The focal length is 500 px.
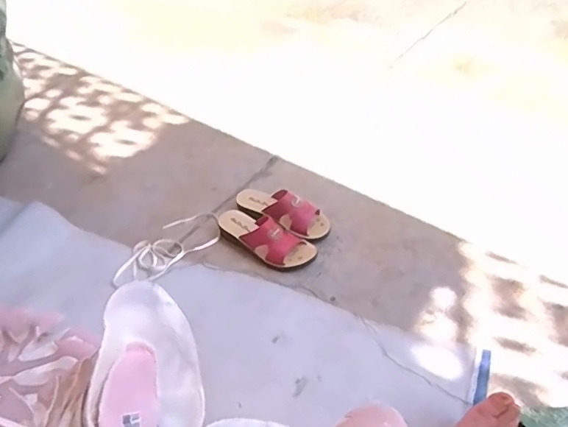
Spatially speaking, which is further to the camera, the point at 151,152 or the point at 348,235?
the point at 151,152

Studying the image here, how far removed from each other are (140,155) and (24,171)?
0.965ft

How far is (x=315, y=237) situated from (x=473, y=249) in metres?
0.33

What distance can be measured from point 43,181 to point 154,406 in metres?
0.84

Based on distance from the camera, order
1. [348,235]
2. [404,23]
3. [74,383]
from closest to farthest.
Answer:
[74,383]
[348,235]
[404,23]

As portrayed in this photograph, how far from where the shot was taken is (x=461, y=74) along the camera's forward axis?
1.59 metres

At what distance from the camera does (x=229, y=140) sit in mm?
1329

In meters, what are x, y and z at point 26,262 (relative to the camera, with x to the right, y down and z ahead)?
(-0.529, 0.100, 1.022)

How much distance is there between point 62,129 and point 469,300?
115.5 centimetres

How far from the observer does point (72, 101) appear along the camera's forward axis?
4.963ft

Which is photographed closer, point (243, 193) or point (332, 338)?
point (332, 338)

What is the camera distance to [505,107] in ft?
5.09

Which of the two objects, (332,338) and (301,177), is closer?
(332,338)

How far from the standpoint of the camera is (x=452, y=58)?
1623 millimetres

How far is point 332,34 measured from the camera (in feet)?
5.84

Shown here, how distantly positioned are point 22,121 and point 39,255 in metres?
0.61

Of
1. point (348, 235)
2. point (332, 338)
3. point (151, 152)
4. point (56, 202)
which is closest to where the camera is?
point (332, 338)

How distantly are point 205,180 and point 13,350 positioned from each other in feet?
1.92

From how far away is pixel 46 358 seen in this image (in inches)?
29.98

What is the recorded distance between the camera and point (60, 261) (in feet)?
3.38

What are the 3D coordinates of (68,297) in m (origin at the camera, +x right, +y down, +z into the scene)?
(-0.427, 0.165, 0.986)

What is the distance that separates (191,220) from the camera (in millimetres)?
1131

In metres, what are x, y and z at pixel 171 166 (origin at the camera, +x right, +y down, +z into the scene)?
(-0.286, -0.120, 1.263)
